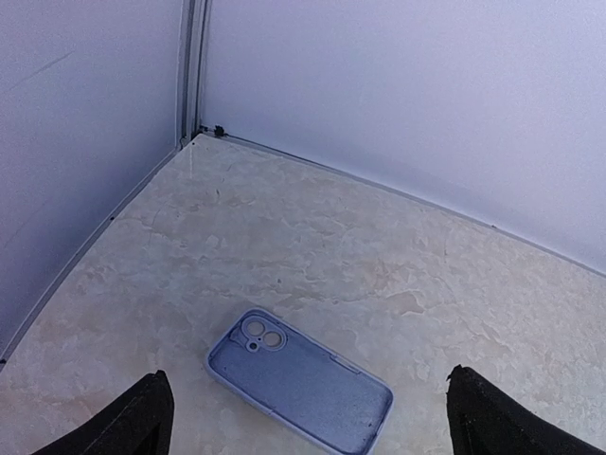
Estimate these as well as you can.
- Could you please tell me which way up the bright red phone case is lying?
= The phone case is actually a bluish-lilac colour rather than bright red, and it lies with its open side facing up.
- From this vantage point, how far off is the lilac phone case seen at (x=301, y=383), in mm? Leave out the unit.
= 250
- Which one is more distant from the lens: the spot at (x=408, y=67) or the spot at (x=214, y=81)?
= spot at (x=214, y=81)
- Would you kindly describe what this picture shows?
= A bluish-lilac phone case lies on a pale marbled surface in front of plain light panels, with two dark gripper fingers at the bottom edge of the view.
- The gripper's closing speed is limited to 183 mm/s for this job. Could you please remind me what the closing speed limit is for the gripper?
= 183 mm/s
